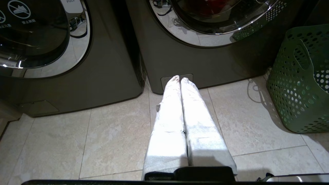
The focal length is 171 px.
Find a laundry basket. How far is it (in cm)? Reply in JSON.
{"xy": [295, 84], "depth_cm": 62.5}
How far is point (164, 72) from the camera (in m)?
0.81
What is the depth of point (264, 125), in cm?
77.2
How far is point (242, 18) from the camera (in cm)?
63.7
